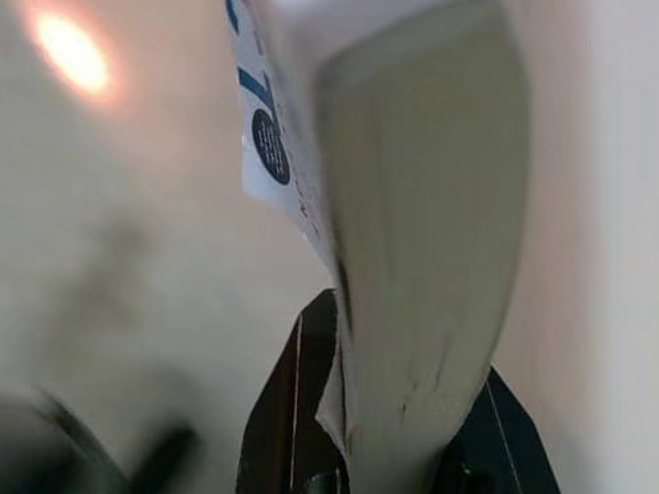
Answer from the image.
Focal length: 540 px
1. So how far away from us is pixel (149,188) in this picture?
Maybe 87.5 centimeters.
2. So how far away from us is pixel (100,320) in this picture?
Maybe 82.4 centimeters.
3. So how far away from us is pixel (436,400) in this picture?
Maybe 6.5 centimeters.
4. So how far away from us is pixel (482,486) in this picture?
Maybe 6.6 centimeters.
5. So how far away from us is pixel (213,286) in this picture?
Maybe 81.4 centimeters.
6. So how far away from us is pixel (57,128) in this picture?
Maybe 92.4 centimeters.
